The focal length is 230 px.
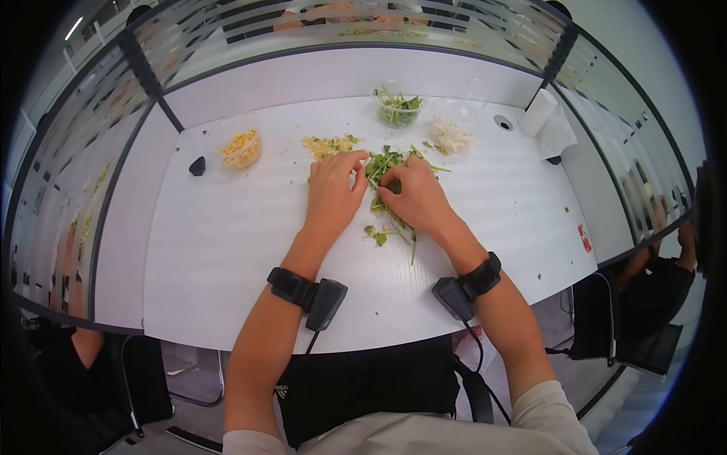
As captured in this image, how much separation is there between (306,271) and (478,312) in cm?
25.0

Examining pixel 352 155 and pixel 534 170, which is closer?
pixel 352 155

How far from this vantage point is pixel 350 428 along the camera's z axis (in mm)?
280

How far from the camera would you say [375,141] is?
1.398ft

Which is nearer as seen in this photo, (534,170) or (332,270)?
(332,270)

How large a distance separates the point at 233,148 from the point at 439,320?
45.1cm

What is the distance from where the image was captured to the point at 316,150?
1.352 ft

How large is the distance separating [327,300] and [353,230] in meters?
0.119

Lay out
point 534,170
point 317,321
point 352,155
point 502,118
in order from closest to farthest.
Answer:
point 317,321 → point 352,155 → point 534,170 → point 502,118

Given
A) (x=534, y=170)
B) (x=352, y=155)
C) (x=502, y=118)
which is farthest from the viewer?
(x=502, y=118)

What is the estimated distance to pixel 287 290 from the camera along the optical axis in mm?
266

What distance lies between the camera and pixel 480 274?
26.6 centimetres

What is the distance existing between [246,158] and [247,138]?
1.83 inches

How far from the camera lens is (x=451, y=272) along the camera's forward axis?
31.1 cm

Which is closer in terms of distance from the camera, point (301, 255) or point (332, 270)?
point (301, 255)

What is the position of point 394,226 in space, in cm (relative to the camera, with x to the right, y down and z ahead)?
(5.6, 1.1, 35.6)

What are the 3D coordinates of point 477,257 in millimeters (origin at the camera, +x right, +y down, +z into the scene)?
(154, 49, 269)

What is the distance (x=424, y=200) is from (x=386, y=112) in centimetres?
23.7

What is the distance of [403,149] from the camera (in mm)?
420

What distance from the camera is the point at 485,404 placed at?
1.025 ft

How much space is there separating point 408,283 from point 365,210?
0.130m

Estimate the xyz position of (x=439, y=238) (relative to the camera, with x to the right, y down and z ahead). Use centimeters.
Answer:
(10.5, 2.4, 28.5)

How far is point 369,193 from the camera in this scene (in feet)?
1.242
